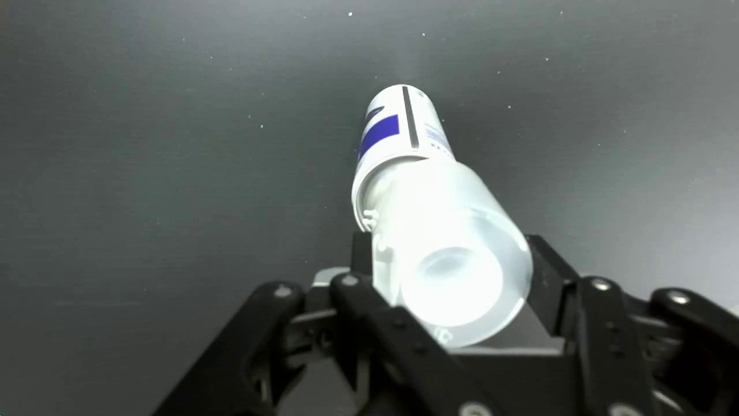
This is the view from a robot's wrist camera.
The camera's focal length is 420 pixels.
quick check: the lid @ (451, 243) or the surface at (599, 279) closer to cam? the surface at (599, 279)
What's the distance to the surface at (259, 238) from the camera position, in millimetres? 431 mm
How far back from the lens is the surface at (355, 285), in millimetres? 120 mm
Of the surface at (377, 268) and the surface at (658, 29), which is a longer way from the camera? the surface at (658, 29)
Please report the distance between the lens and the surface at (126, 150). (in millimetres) 393 mm
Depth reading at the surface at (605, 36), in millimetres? 334 mm
